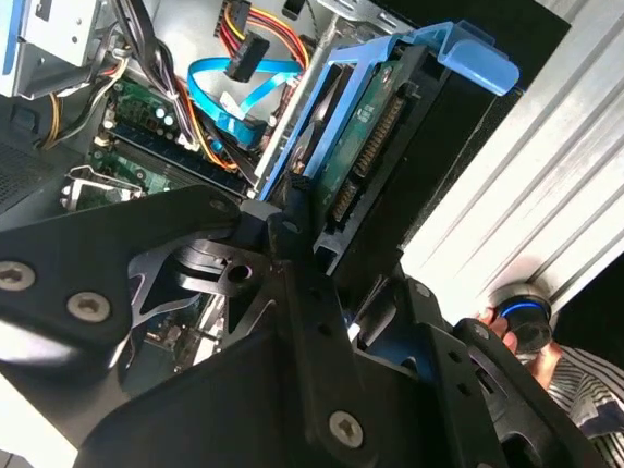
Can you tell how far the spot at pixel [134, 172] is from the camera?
Roughly 423 millimetres
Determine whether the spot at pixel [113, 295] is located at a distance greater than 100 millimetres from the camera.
No
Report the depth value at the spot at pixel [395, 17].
Roughly 214 millimetres
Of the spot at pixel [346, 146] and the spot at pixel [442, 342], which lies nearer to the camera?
The spot at pixel [442, 342]
